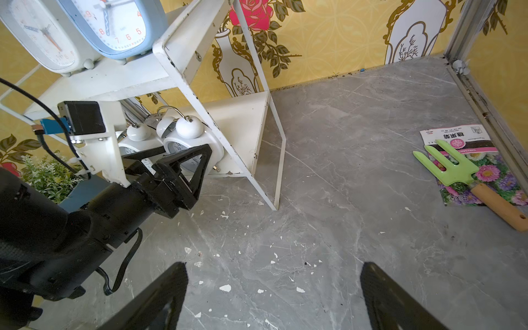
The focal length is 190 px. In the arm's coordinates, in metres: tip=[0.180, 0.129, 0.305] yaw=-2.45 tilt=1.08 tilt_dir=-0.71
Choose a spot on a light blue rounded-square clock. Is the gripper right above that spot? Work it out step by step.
Light blue rounded-square clock: pixel (121, 26)
Going straight down, the gripper lands at: (320, 291)
Error right in the image ≈ -0.155 m
Error up in the image ≈ 0.225 m
Image right, in the arm's axes = (cos(yaw), sin(yaw)) = (cos(-2.45), sin(-2.45)) = (-0.770, -0.638)
Image up, in the arm's axes = (-sin(yaw), cos(yaw)) = (0.638, -0.770)
Move = error right * image right + error up * image up = -0.155 * (-0.770, -0.638) + 0.225 * (0.638, -0.770) = (0.263, -0.074) m
New position = tip + move = (0.180, 0.129) + (0.263, -0.074) = (0.443, 0.055) m
Length of the move = sqrt(0.263^2 + (-0.074)^2) = 0.273 m
Lined up (within 0.02 m)? 0.273 >= 0.02, so no
